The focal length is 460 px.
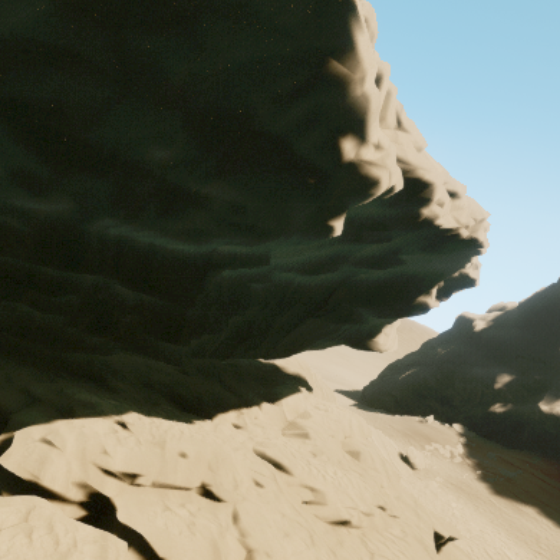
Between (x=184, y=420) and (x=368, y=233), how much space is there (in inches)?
287

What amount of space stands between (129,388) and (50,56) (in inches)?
430

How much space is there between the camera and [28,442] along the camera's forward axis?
26.8 feet

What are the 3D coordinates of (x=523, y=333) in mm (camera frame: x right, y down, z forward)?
(26970, 6256, 51035)

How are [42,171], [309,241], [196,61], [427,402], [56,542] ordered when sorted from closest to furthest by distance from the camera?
[56,542]
[196,61]
[42,171]
[309,241]
[427,402]

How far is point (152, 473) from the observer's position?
8.92 meters

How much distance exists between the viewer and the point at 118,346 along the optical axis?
1314 cm

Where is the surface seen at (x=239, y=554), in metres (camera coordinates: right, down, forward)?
(-0.74, 5.00, 7.73)

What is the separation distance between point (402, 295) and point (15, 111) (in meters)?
13.6

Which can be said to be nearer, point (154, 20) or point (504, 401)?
point (154, 20)

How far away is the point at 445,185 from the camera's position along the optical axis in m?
12.6

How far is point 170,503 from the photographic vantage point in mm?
8424

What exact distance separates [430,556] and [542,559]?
65.2ft

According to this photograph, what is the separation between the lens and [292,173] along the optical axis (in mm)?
7481

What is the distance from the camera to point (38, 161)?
651 cm

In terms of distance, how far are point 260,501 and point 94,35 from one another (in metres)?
8.75

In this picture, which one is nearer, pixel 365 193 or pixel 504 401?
pixel 365 193

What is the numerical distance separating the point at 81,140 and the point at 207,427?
29.4 feet

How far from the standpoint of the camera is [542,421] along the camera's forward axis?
38.5 metres

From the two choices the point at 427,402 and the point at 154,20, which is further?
the point at 427,402

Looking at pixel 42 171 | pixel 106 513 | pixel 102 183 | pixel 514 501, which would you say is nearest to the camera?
pixel 42 171

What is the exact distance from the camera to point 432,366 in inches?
2180

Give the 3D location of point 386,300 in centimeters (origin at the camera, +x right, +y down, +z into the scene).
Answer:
(385, 85, 1667)
